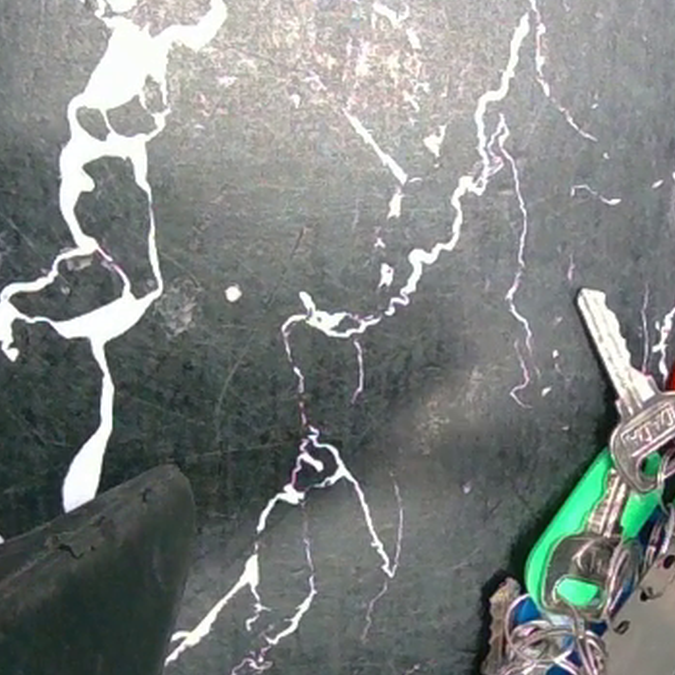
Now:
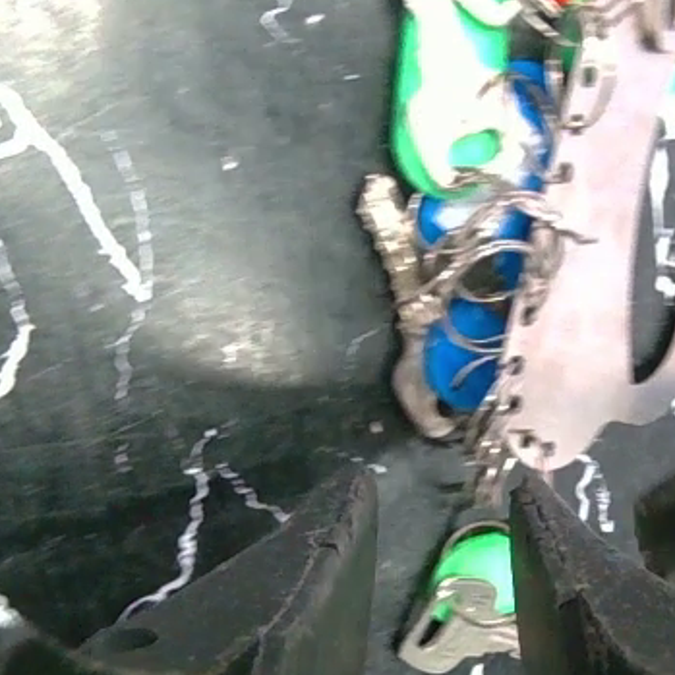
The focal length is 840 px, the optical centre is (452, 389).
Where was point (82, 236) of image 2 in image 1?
[360, 535]
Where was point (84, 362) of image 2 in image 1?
[344, 615]
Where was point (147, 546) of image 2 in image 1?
out of view
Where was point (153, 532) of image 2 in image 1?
out of view
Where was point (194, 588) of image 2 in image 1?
on the gripper
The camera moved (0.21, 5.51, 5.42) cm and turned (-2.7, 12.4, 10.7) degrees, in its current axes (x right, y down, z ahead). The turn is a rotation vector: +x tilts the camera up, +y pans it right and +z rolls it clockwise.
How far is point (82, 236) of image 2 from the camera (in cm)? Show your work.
Same point in image 1: (360, 535)
Lens distortion: small
Without the rotation = (360, 535) rotated by (2.7, -12.4, -10.7) degrees = (198, 533)
Shift in y = 533 - 236 = 297 px
Pixels from centre = 533 - 389 = 144 px
Depth = (focal length * move down - pixels from centre * move ahead) / shift = (840 * 5.51 - 144 * 5.42) / 297 = (4628.4 - 780.48) / 297 = 3847.92 / 297 = 13.0 cm
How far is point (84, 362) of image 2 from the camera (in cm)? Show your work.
Same point in image 1: (344, 615)
Lens distortion: small
Without the rotation = (344, 615) rotated by (2.7, -12.4, -10.7) degrees = (197, 617)
Shift in y = 617 - 362 = 255 px
Pixels from centre = 617 - 389 = 228 px
Depth = (focal length * move down - pixels from centre * move ahead) / shift = (840 * 5.51 - 228 * 5.42) / 255 = (4628.4 - 1235.76) / 255 = 3392.64 / 255 = 13.3 cm
